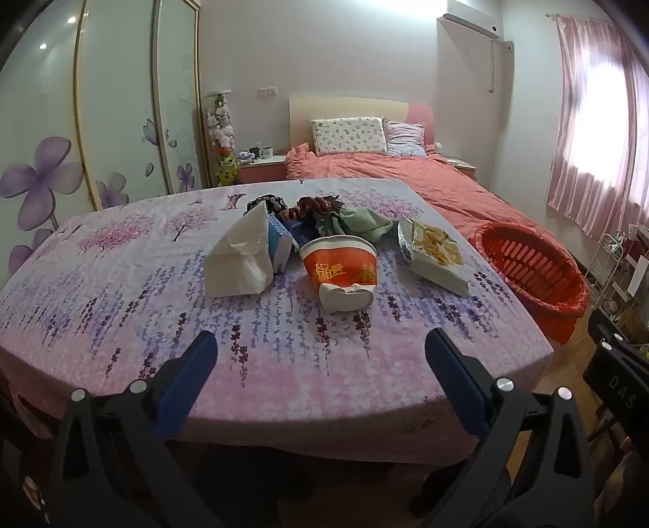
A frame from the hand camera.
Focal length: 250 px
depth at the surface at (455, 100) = 207 cm
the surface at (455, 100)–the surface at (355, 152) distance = 146 cm
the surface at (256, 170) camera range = 202 cm
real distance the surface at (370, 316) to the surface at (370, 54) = 262 cm
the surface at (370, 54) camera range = 178 cm
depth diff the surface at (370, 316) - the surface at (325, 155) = -174 cm
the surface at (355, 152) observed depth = 204 cm
